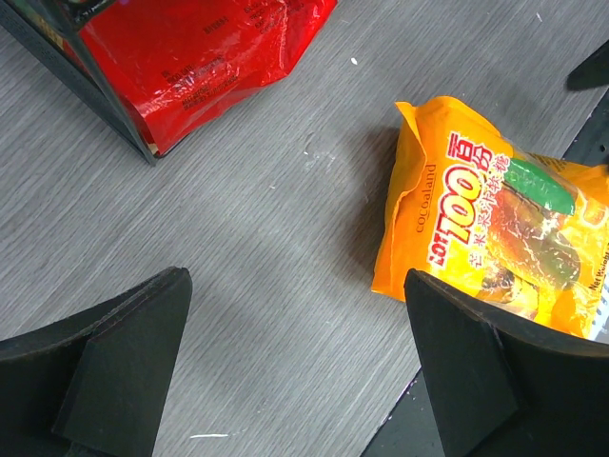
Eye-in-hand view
From where the camera stands, is the point at (x=413, y=79) or the point at (x=510, y=389) closer?
The point at (x=510, y=389) is closer.
From where the camera stands, is the point at (x=571, y=435) or the point at (x=404, y=77) closer?
The point at (x=571, y=435) is closer.
From where the camera stands, is the point at (x=443, y=405) or the point at (x=512, y=129) closer?
The point at (x=443, y=405) is closer.
What's the range from the camera to the point at (x=555, y=263)?
Estimated at 9.4 inches.
